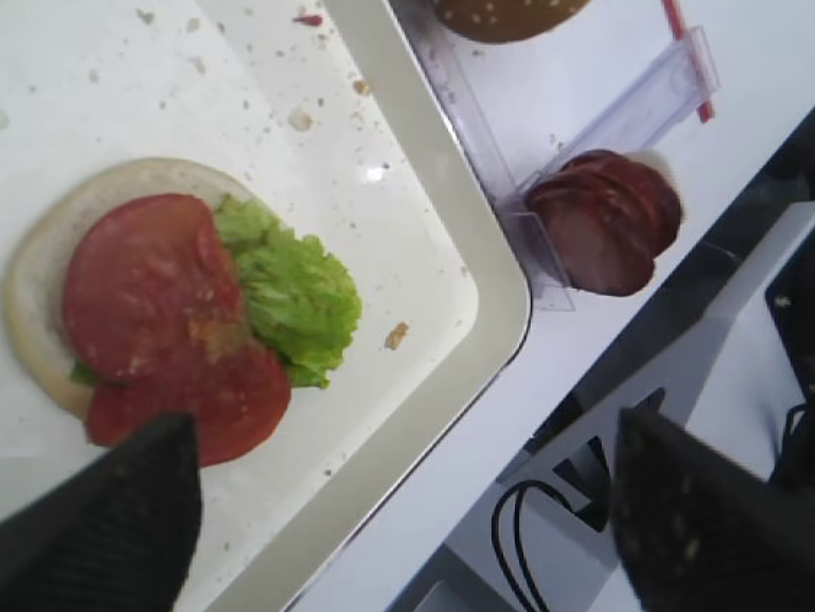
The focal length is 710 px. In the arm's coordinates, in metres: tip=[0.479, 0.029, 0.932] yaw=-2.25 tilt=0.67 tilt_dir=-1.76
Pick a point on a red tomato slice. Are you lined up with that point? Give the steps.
Red tomato slice: pixel (151, 271)
Where the gripper would land if lowered vertically: (188, 368)
Offset right in the picture ≈ -0.010 m
Offset up in the picture ≈ 0.029 m
Picture right, in the arm's axes = (cos(yaw), sin(yaw)) = (cos(-2.25), sin(-2.25)) = (-0.628, -0.778)
Picture up, in the arm's axes = (-sin(yaw), cos(yaw)) = (0.778, -0.628)
Move = offset right * picture right + offset up * picture up = -0.010 * (-0.628, -0.778) + 0.029 * (0.778, -0.628) = (0.029, -0.010) m
Target = tip + move = (0.479, 0.029) + (0.029, -0.010) = (0.508, 0.019) m
Length of the move = sqrt(0.029^2 + (-0.010)^2) = 0.031 m
Lined up (within 0.02 m)? 0.031 >= 0.02, so no
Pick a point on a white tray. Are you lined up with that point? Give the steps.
White tray: pixel (68, 80)
Where the gripper would land if lowered vertically: (188, 368)
Offset right in the picture ≈ -0.023 m
Offset up in the picture ≈ 0.086 m
Picture right, in the arm's axes = (cos(yaw), sin(yaw)) = (cos(-2.25), sin(-2.25)) = (-0.628, -0.778)
Picture up, in the arm's axes = (-sin(yaw), cos(yaw)) = (0.778, -0.628)
Move = offset right * picture right + offset up * picture up = -0.023 * (-0.628, -0.778) + 0.086 * (0.778, -0.628) = (0.081, -0.036) m
Target = tip + move = (0.479, 0.029) + (0.081, -0.036) = (0.560, -0.007) m
Length of the move = sqrt(0.081^2 + (-0.036)^2) = 0.089 m
Lined up (within 0.02 m)? 0.089 >= 0.02, so no
